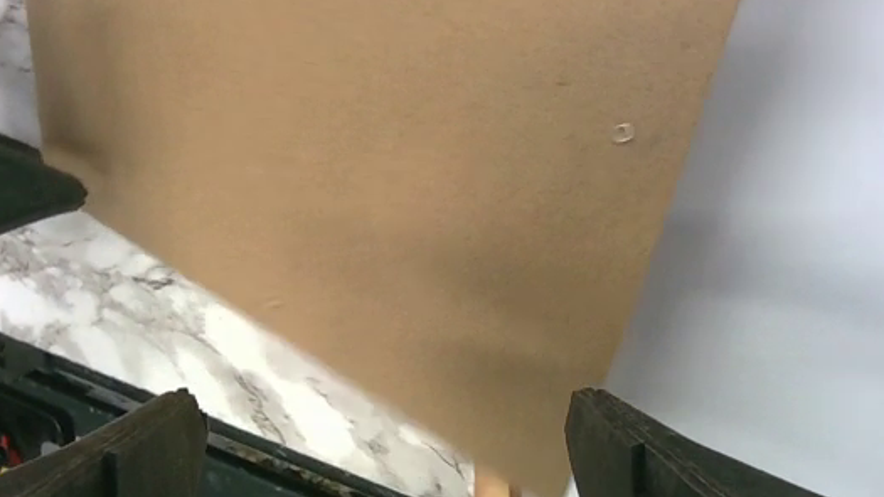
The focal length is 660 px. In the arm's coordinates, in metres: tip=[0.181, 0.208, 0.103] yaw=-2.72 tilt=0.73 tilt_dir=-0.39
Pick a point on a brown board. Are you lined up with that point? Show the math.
Brown board: pixel (352, 117)
Where the gripper would land if it went straight down: (504, 316)
Gap right in the picture ≈ -0.055 m
Gap up in the picture ≈ 0.056 m
Picture right, in the arm's axes = (cos(yaw), sin(yaw)) = (cos(-2.72), sin(-2.72)) = (-0.912, -0.409)
Picture up, in the arm's axes = (-sin(yaw), cos(yaw)) = (0.409, -0.912)
Move = gap right × picture right + gap up × picture up = -0.055 × (-0.912, -0.409) + 0.056 × (0.409, -0.912) = (0.073, -0.029) m
New position = tip + move = (0.181, 0.208) + (0.073, -0.029) = (0.254, 0.179) m
Length of the move = √(0.073² + (-0.029)²) = 0.079 m
Lined up (within 0.02 m)? 0.079 ≥ 0.02, so no
